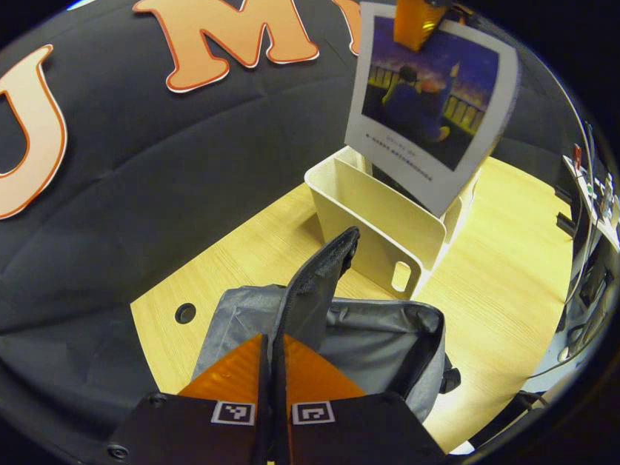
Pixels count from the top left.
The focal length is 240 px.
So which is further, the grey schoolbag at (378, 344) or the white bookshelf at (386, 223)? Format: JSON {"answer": "white bookshelf"}
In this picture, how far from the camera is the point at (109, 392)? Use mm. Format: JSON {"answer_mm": 328}
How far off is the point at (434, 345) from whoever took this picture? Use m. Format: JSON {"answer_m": 0.277}
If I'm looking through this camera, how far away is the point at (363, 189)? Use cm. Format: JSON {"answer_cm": 42.2}
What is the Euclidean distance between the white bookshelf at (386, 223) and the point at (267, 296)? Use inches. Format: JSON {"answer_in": 10.6}
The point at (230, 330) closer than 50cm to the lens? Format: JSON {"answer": true}
